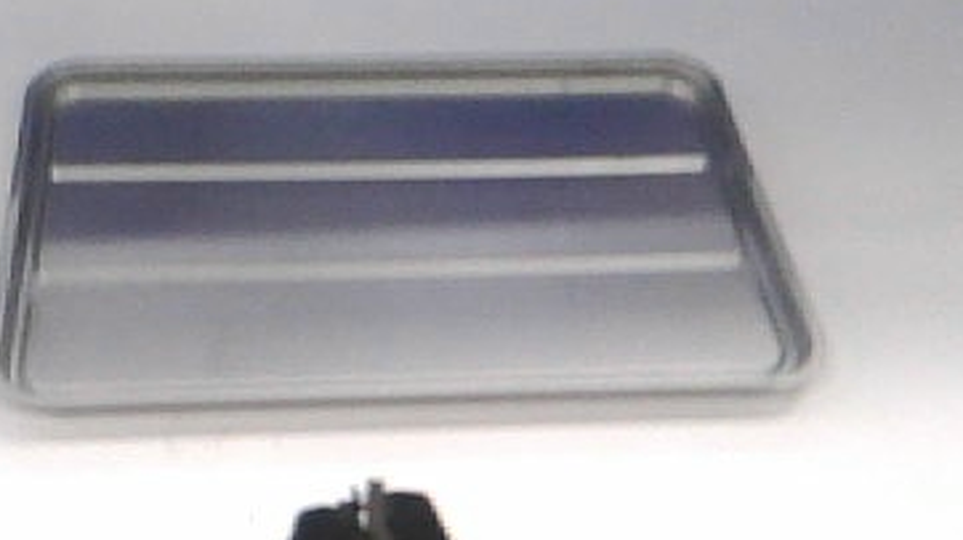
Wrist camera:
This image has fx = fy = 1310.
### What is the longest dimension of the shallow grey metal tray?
23.5 centimetres

